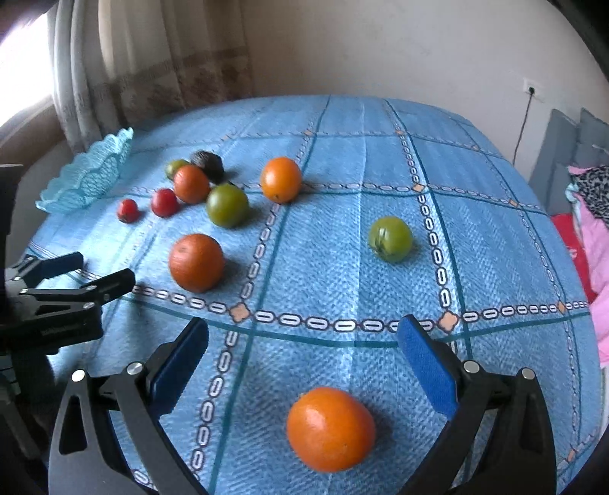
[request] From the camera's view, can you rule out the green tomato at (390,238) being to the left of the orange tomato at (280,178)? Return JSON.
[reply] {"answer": "yes"}
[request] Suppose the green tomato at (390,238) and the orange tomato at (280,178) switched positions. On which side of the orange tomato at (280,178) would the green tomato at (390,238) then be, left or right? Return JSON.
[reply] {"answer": "left"}
